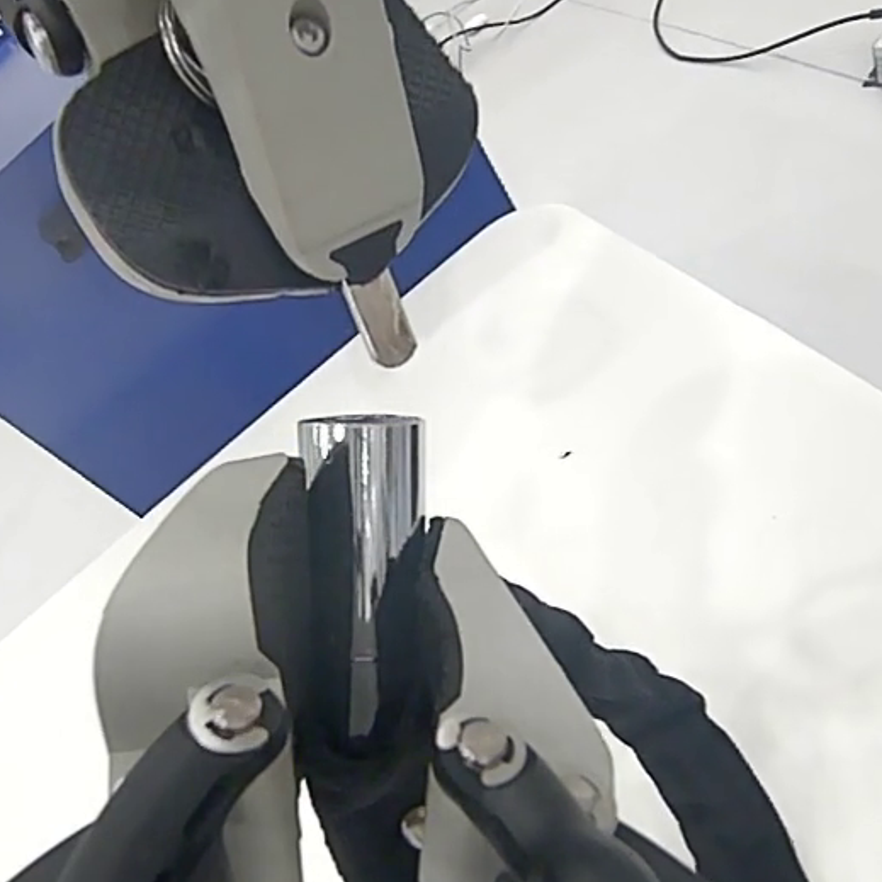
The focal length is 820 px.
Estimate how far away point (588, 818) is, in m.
0.083
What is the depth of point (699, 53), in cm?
153.9
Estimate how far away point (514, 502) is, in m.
0.423
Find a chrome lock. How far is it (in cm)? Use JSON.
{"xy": [361, 512], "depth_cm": 12.2}
